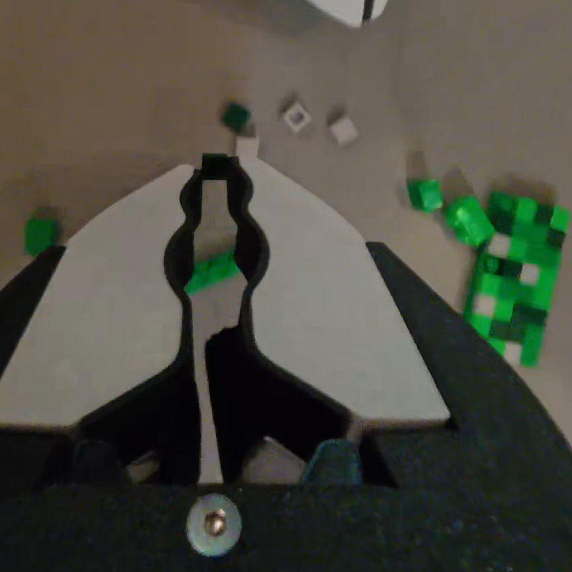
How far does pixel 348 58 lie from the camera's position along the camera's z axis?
0.548 ft

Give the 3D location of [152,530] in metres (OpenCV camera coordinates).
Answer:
(-0.015, 0.025, 0.053)

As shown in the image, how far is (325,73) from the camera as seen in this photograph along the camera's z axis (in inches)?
6.52

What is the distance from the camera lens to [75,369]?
2.76 inches

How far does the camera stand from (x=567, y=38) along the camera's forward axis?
0.194 metres

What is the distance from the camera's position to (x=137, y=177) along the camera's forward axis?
0.500 ft

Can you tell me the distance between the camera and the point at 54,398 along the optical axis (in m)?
0.066

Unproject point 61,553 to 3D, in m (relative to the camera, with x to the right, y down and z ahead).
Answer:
(-0.023, 0.026, 0.051)

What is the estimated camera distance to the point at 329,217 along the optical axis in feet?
0.341

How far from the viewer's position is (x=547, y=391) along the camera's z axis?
0.224m

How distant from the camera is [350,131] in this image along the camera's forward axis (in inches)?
6.70

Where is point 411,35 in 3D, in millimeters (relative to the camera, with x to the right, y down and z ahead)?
(47, -98, 173)
